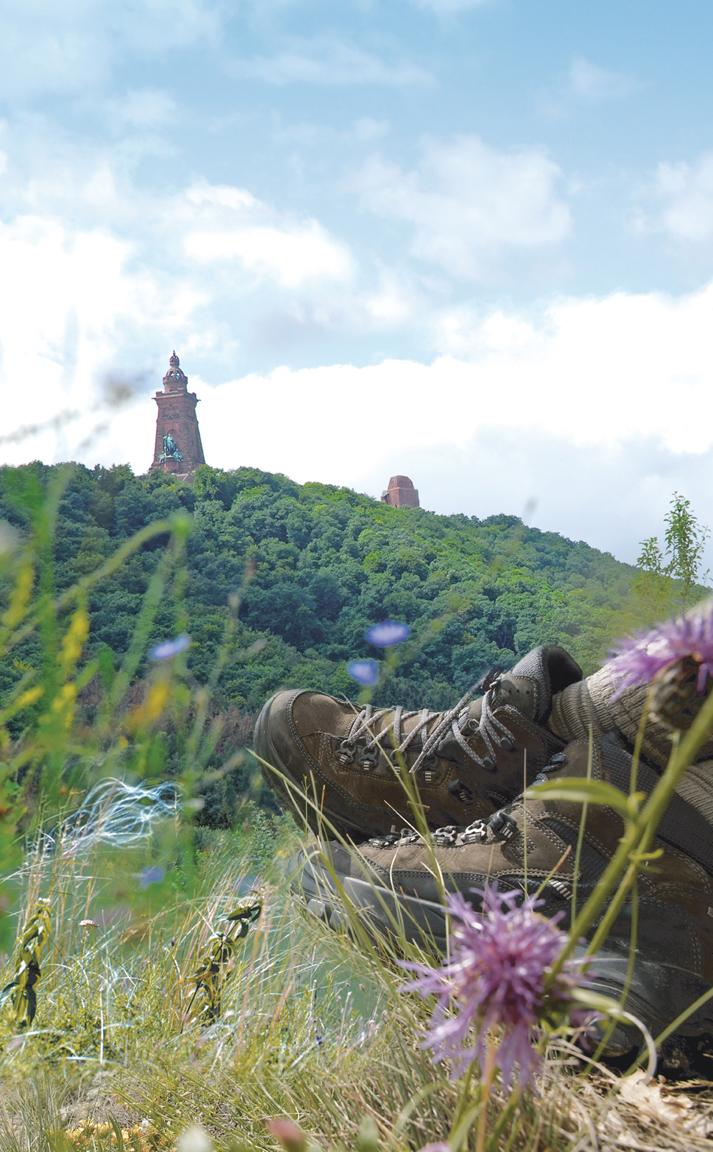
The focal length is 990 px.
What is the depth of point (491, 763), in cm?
68.2
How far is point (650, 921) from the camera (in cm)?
59.3
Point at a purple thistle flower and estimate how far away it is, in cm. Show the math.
Location: (496, 983)
Endpoints: (480, 1066), (515, 890)
Size in pixels = sqrt((515 - 480)^2 + (1066 - 890)^2) = 179 px
Physical size: about 5.2 cm
Depth = focal length * physical size / size in pixels = 990 * 5.2 / 179 = 28.8 cm
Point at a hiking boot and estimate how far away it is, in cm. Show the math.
Location: (414, 739)
Endpoints: (266, 777), (580, 677)
Size in pixels = sqrt((580 - 266)^2 + (777 - 677)^2) = 330 px
Physical size: about 23.9 cm
Depth = focal length * physical size / size in pixels = 990 * 23.9 / 330 = 71.7 cm
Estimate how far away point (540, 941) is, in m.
0.290
